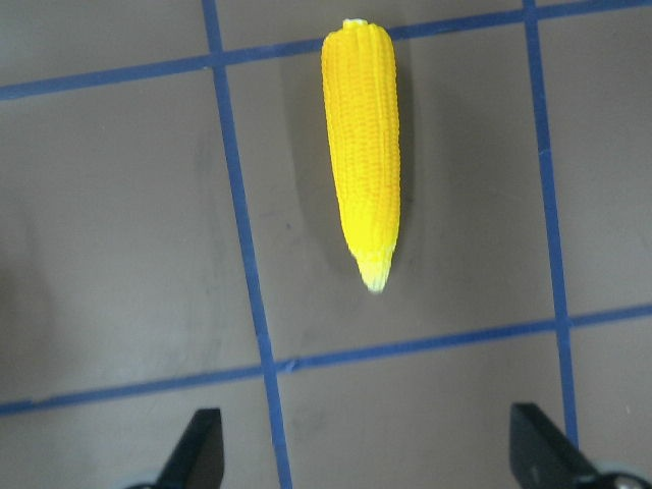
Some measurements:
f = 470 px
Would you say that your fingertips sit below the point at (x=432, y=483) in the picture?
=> No.
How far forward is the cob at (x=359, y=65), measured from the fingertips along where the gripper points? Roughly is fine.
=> Approximately 17 cm.
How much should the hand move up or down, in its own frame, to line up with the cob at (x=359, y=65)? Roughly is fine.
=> 16 cm up.
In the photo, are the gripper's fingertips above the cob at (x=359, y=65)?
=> No.
